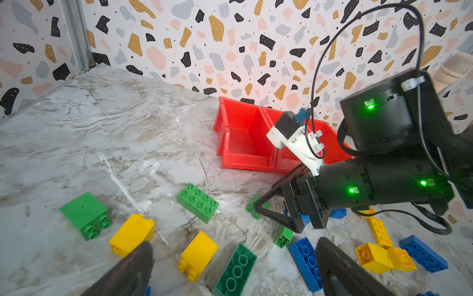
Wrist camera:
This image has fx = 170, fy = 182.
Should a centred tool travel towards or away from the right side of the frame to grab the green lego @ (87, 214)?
Away from
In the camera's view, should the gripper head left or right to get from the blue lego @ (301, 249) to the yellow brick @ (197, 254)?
Left
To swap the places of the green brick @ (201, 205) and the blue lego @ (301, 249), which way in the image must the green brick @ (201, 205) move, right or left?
Right
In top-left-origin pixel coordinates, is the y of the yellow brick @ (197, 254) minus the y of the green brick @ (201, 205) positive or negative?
Positive
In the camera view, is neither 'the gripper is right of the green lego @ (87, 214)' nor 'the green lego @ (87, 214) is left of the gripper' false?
Yes
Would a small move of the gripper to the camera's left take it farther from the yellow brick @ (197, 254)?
No
